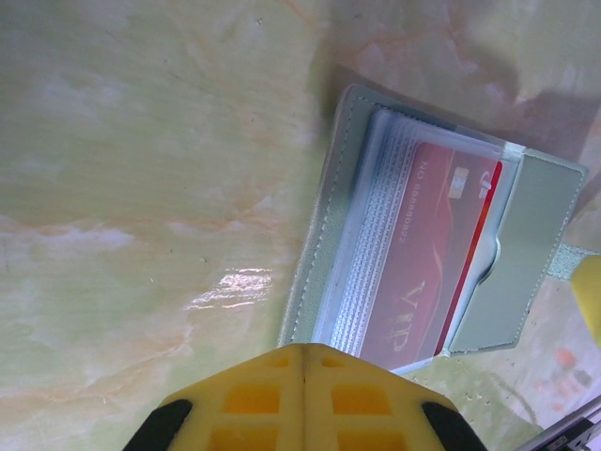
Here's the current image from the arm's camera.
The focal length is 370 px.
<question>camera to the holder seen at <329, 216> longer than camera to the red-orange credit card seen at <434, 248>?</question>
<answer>no</answer>
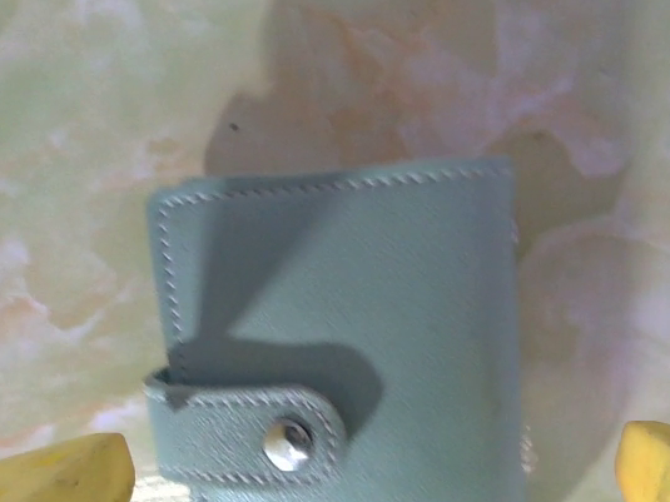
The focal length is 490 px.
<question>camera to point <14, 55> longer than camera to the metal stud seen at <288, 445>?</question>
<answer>yes</answer>
